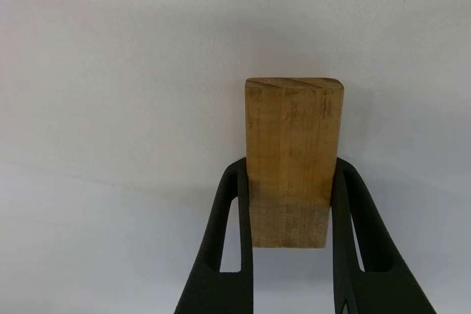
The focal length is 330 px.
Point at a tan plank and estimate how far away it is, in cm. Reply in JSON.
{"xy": [293, 105], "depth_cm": 11.3}
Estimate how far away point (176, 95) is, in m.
0.145
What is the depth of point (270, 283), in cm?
19.1
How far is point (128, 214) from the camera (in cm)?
17.1
